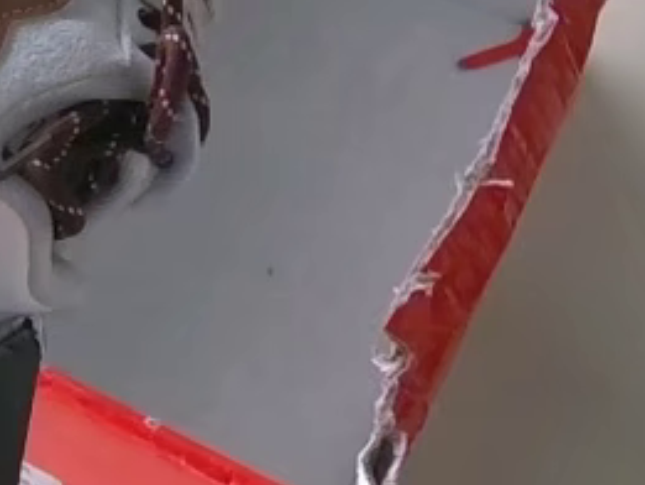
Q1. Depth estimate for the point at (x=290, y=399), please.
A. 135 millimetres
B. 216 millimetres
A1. B. 216 millimetres

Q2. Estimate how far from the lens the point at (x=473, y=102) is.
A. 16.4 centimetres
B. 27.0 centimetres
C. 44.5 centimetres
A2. B. 27.0 centimetres

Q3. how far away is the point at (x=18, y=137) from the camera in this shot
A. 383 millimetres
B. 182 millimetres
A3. B. 182 millimetres

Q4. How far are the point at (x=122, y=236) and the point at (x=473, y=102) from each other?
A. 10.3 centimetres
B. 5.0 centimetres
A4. A. 10.3 centimetres

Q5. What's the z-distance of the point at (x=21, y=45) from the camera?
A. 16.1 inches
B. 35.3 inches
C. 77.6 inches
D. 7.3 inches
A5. D. 7.3 inches

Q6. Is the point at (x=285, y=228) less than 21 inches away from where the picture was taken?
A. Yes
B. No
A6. A. Yes

